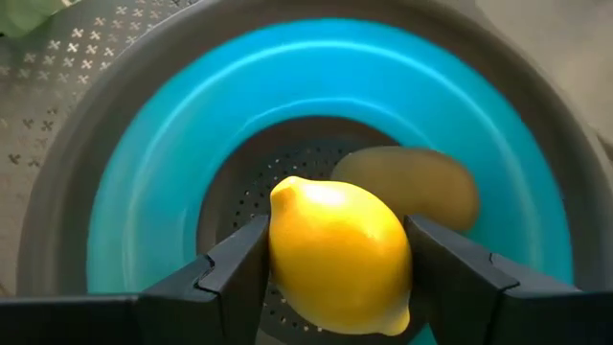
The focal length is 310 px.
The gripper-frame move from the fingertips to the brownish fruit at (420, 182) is 36 millimetres to the right, 5 millimetres up and 29 millimetres forward.
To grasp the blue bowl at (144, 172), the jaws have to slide left.
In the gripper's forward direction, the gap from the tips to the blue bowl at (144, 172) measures 19 millimetres.
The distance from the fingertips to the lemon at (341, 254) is 25 millimetres.
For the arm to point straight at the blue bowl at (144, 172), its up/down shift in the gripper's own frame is 13 millimetres up.
